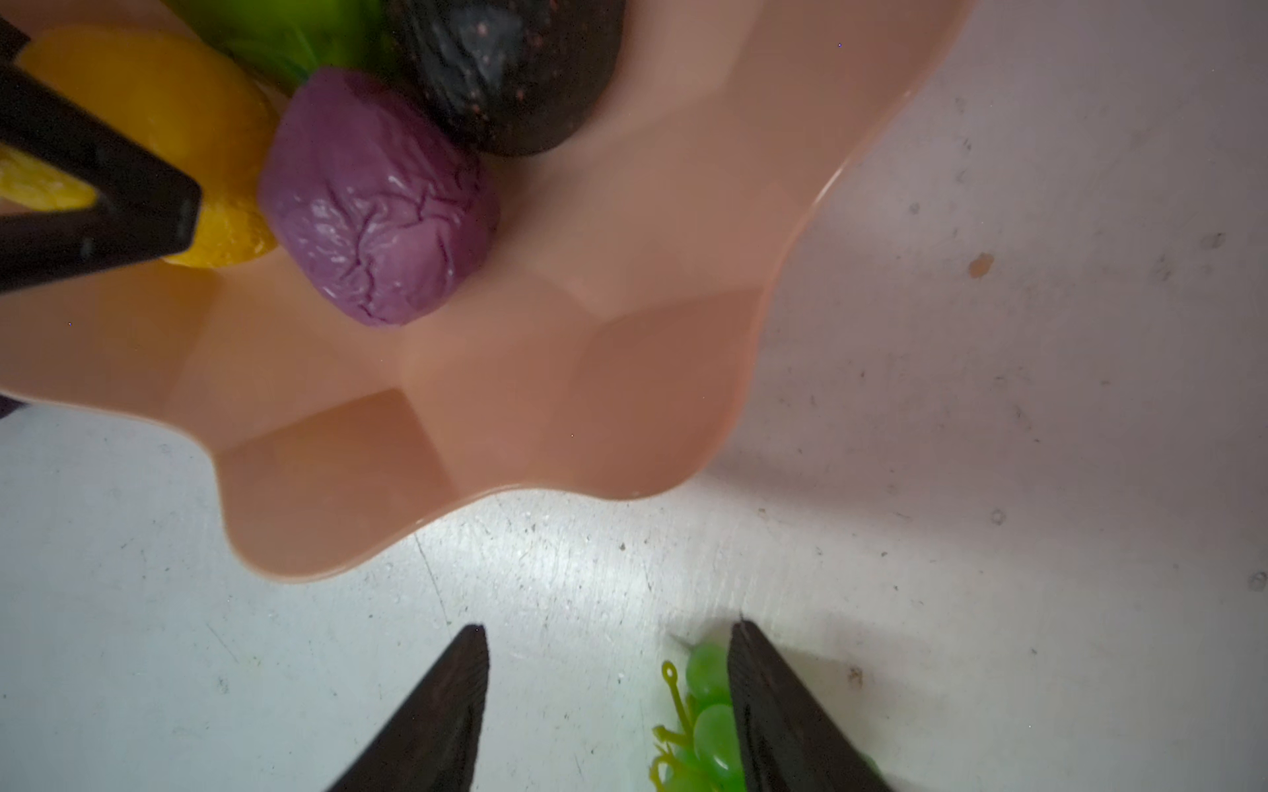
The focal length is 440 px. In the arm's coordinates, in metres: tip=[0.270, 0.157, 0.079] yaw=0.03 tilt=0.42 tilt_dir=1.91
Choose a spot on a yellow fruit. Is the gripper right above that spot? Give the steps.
Yellow fruit: pixel (152, 80)
Where the gripper would land: (631, 528)
Error right in the picture: about -0.103 m
Error up in the picture: about 0.117 m
Picture right, in the arm's axes = (cos(yaw), sin(yaw)) = (cos(0.03), sin(0.03)) = (1.000, 0.030)
Picture up, in the arm's axes = (-sin(yaw), cos(yaw)) = (-0.030, 1.000)
Move = error right * picture right + error up * picture up = -0.103 * (1.000, 0.030) + 0.117 * (-0.030, 1.000) = (-0.107, 0.114) m
Goal = tip + move = (0.270, 0.157) + (-0.107, 0.114) = (0.163, 0.271) m
Distance to move = sqrt((-0.107)^2 + 0.114^2) = 0.156 m
Lined up (within 0.02 m)? 0.156 >= 0.02, so no
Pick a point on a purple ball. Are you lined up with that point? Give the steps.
Purple ball: pixel (376, 199)
Where the gripper would land: (631, 528)
Error right in the picture: about -0.054 m
Error up in the picture: about 0.093 m
Picture right, in the arm's axes = (cos(yaw), sin(yaw)) = (cos(0.03), sin(0.03)) = (1.000, 0.030)
Picture up, in the arm's axes = (-sin(yaw), cos(yaw)) = (-0.030, 1.000)
Move = error right * picture right + error up * picture up = -0.054 * (1.000, 0.030) + 0.093 * (-0.030, 1.000) = (-0.057, 0.091) m
Goal = tip + move = (0.270, 0.157) + (-0.057, 0.091) = (0.213, 0.248) m
Distance to move = sqrt((-0.057)^2 + 0.091^2) = 0.107 m
Lined up (within 0.02 m)? 0.107 >= 0.02, so no
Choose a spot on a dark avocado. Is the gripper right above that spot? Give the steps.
Dark avocado: pixel (512, 64)
Where the gripper would land: (631, 528)
Error right in the picture: about -0.022 m
Error up in the picture: about 0.121 m
Picture right, in the arm's axes = (cos(yaw), sin(yaw)) = (cos(0.03), sin(0.03)) = (1.000, 0.030)
Picture up, in the arm's axes = (-sin(yaw), cos(yaw)) = (-0.030, 1.000)
Move = error right * picture right + error up * picture up = -0.022 * (1.000, 0.030) + 0.121 * (-0.030, 1.000) = (-0.026, 0.120) m
Goal = tip + move = (0.270, 0.157) + (-0.026, 0.120) = (0.244, 0.277) m
Distance to move = sqrt((-0.026)^2 + 0.120^2) = 0.123 m
Lined up (within 0.02 m)? 0.123 >= 0.02, so no
